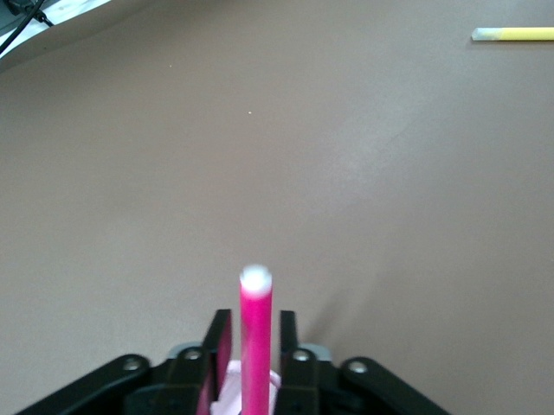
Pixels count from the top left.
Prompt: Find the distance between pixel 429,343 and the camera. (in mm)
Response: The camera is 289 millimetres from pixel 429,343.

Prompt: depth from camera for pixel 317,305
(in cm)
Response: Somewhere near 30.3 centimetres.

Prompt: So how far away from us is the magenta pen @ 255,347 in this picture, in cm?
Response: It's roughly 14.5 centimetres from the lens.

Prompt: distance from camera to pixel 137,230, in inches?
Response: Looks like 13.2 inches.

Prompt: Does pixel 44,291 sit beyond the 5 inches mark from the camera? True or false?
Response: True

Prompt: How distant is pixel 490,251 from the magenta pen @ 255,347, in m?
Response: roughly 0.285 metres

